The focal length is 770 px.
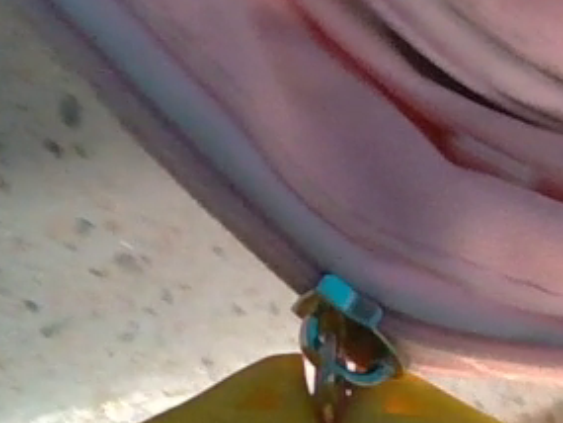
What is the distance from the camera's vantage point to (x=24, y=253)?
131mm

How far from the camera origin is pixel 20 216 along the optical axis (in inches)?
5.08

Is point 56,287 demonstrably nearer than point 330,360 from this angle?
No

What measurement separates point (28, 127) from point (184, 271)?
0.038 metres

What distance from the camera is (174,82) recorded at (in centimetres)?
9.2

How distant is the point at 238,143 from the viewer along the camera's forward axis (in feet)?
0.306

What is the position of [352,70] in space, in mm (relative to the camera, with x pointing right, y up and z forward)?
(9, 19, 100)

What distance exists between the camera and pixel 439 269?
0.096 meters

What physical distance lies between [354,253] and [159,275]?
0.055m

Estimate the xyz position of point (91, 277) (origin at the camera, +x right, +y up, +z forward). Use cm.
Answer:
(-3.3, -1.1, 13.6)

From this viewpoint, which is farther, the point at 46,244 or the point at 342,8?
the point at 46,244

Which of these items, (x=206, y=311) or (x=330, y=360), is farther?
(x=206, y=311)

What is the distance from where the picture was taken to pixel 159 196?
0.136m

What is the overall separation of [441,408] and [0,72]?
0.085 meters

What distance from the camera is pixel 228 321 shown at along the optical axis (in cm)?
14.7

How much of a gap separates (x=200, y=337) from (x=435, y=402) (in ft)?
0.236

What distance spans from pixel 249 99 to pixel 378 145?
0.057 feet

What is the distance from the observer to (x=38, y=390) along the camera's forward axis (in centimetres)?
13.8

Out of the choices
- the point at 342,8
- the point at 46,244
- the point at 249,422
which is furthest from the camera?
the point at 46,244

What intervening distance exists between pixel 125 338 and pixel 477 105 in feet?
0.252

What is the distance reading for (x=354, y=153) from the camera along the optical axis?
9.7 centimetres

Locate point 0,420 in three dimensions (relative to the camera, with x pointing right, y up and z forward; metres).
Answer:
(-0.048, -0.035, 0.138)

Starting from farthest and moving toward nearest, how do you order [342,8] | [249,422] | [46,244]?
[46,244], [342,8], [249,422]
